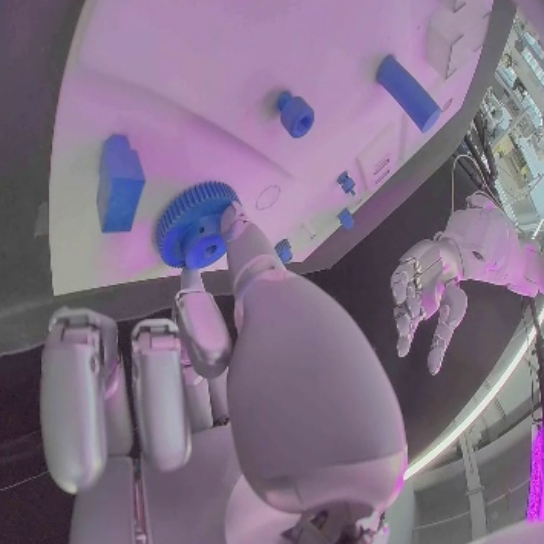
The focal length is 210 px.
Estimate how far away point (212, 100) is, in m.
0.06
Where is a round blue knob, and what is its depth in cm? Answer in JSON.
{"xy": [296, 114], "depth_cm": 6.9}
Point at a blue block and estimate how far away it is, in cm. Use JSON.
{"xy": [120, 170], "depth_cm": 5.4}
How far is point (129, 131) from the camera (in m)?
0.06
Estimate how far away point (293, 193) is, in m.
0.17
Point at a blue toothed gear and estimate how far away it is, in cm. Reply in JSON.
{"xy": [189, 232], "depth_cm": 11.4}
